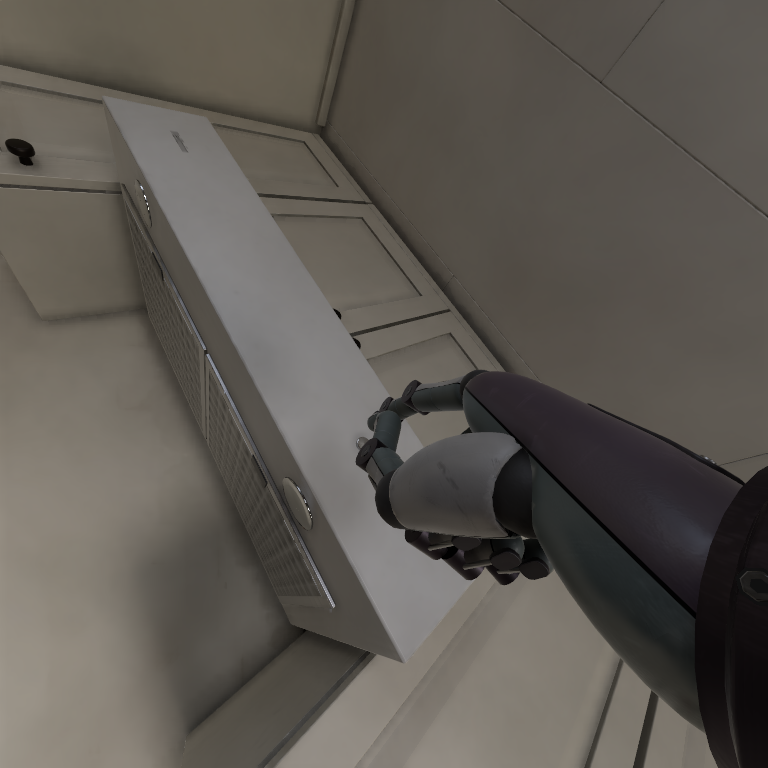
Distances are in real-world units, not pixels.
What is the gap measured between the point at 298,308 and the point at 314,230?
1.404 feet

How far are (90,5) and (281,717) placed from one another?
1199 mm

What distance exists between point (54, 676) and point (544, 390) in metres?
0.758

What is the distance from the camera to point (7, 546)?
0.494 metres

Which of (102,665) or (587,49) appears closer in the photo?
(102,665)

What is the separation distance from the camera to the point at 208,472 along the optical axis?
2.178 feet

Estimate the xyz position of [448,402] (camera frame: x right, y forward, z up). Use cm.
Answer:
(3.0, 14.5, -0.9)

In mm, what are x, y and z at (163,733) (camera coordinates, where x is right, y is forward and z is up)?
(-328, 465, -519)

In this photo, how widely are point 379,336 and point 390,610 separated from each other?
1.538ft

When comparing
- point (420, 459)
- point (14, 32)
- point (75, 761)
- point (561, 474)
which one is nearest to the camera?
point (561, 474)

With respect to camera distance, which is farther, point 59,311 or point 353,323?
point 59,311

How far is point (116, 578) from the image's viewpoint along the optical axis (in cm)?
52.6

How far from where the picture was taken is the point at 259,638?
1.848 feet

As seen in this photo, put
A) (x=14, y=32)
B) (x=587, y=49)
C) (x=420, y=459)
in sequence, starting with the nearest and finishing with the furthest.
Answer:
(x=420, y=459)
(x=587, y=49)
(x=14, y=32)

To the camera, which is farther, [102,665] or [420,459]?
[102,665]

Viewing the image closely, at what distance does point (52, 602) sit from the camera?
1.588 ft

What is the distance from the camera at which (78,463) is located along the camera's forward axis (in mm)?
582

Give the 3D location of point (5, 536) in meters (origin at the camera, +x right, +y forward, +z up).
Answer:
(-0.603, 0.498, -0.243)

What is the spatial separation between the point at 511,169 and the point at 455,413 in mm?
511

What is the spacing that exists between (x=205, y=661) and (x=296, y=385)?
537 millimetres

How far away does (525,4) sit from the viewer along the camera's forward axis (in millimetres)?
545

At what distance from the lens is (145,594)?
1.742 feet

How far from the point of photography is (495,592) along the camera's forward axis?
465 mm
